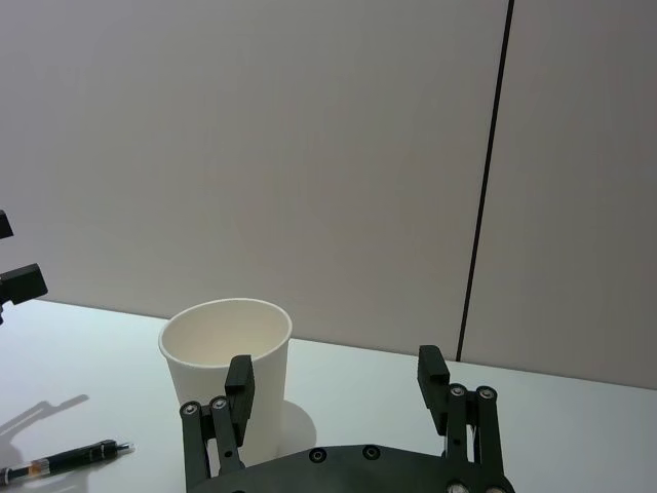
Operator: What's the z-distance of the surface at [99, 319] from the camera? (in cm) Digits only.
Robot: 49.7
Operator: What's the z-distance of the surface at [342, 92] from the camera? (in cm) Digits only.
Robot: 37.0
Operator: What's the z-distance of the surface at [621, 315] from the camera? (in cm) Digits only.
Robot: 37.2
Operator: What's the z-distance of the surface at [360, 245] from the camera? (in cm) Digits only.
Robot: 41.4
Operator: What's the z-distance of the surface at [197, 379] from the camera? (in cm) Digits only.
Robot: 24.3
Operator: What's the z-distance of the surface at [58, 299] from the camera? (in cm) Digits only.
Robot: 53.8
